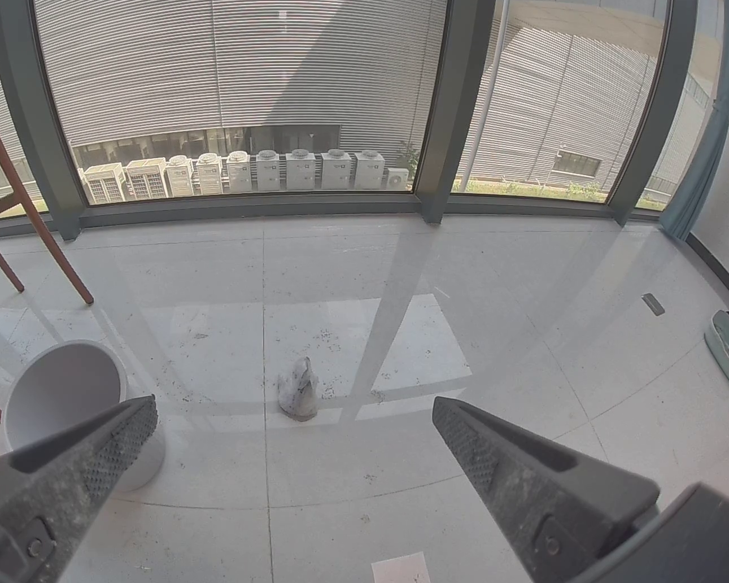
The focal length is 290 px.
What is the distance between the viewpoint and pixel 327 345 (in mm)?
725

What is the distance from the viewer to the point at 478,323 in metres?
0.858

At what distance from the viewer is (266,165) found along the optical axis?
983 mm

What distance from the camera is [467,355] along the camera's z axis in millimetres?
776

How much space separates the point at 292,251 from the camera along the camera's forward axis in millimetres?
937

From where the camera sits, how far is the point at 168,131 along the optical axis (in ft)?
2.539

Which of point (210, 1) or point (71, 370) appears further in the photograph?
point (210, 1)

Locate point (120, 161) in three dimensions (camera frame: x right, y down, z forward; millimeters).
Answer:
(-892, -477, 772)

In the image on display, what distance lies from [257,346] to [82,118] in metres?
1.036

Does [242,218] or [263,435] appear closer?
[263,435]

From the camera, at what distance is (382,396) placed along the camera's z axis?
25.94 inches

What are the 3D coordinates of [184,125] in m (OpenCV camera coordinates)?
(-0.604, -0.577, 0.780)

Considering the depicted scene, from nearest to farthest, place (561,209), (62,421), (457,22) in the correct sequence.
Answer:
1. (62,421)
2. (457,22)
3. (561,209)

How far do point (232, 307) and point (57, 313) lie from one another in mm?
565

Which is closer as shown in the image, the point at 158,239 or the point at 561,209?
the point at 158,239

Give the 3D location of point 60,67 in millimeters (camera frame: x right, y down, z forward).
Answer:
(-977, -746, 450)

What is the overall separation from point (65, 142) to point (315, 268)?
3.514ft

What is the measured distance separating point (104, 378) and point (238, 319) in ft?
1.229

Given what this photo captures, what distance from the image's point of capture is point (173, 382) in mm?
563

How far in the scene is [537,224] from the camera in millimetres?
1362

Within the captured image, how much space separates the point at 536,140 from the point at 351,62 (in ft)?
3.104

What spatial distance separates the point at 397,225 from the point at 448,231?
0.211 metres

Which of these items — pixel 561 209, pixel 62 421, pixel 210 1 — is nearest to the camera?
pixel 62 421
